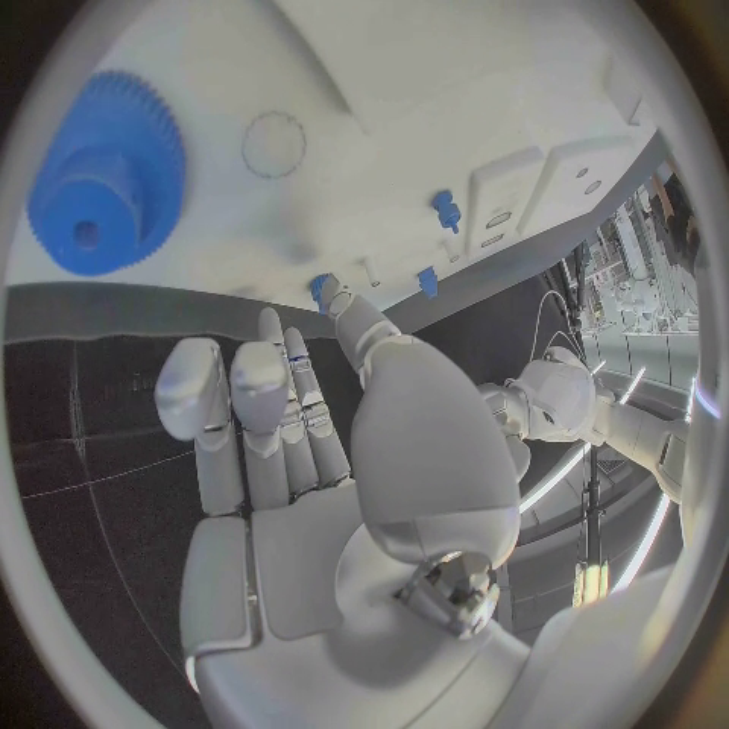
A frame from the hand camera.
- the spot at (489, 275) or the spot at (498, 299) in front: the spot at (489, 275)
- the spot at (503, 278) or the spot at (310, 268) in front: the spot at (310, 268)
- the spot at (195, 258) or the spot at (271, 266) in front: the spot at (195, 258)
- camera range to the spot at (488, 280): 357 millimeters
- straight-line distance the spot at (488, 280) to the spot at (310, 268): 382 millimeters
